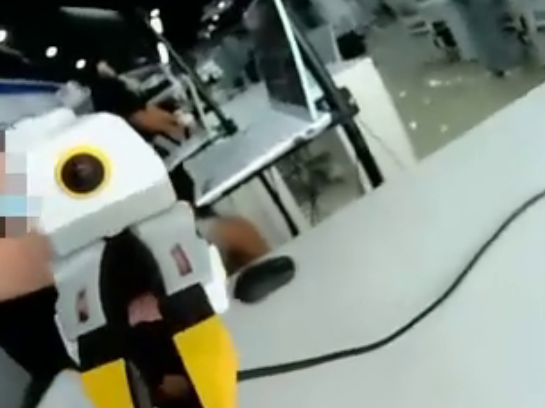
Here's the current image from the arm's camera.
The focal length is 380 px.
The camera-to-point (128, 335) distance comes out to 15 centimetres.
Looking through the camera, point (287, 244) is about 65 centimetres away.
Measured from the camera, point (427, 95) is 331 centimetres away.
